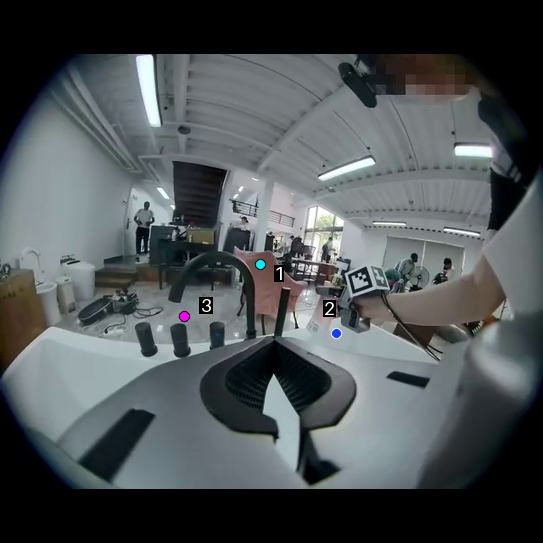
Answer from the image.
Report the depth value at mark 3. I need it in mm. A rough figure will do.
Around 1301 mm.
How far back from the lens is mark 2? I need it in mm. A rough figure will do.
Around 584 mm.
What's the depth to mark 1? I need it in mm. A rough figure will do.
Around 1020 mm.
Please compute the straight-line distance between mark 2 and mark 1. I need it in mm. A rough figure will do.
Around 715 mm.
